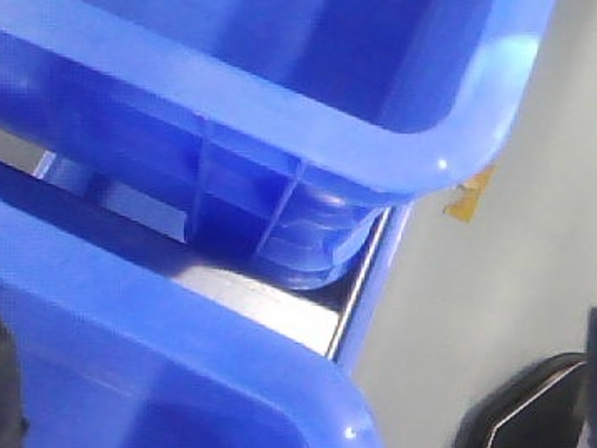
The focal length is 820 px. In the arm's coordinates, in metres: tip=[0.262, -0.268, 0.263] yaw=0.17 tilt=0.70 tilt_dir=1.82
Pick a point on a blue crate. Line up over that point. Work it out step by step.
Blue crate: at (270, 20)
Where the gripper would land: (304, 435)
Gap right in the picture ≈ -0.023 m
Gap up in the picture ≈ 0.187 m
Picture right, in the arm's axes = (cos(yaw), sin(yaw)) = (cos(0.17), sin(0.17)) = (0.986, 0.169)
Picture up, in the arm's axes = (-sin(yaw), cos(yaw)) = (-0.169, 0.986)
Move = gap right × picture right + gap up × picture up = -0.023 × (0.986, 0.169) + 0.187 × (-0.169, 0.986) = (-0.054, 0.180) m
Target = tip + move = (0.262, -0.268) + (-0.054, 0.180) = (0.208, -0.088) m
Length of the move = √((-0.054)² + 0.180²) = 0.188 m
Lined up to begin with (within 0.02 m)? 0.188 ≥ 0.02, so no
